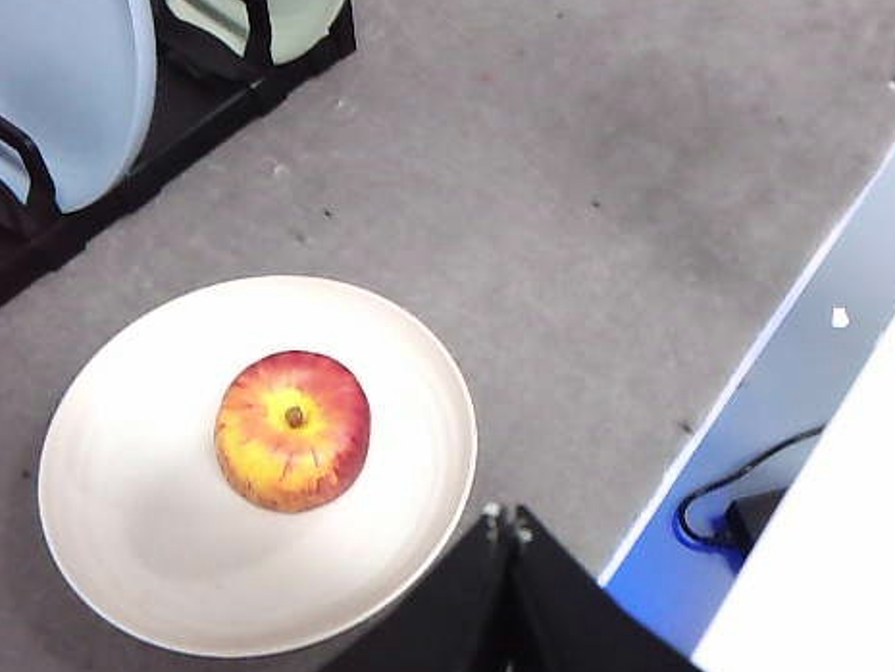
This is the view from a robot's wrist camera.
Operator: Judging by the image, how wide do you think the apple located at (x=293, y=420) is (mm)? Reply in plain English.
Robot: About 70 millimetres.
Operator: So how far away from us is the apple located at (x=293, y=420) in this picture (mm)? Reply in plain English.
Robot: Looks like 398 millimetres.
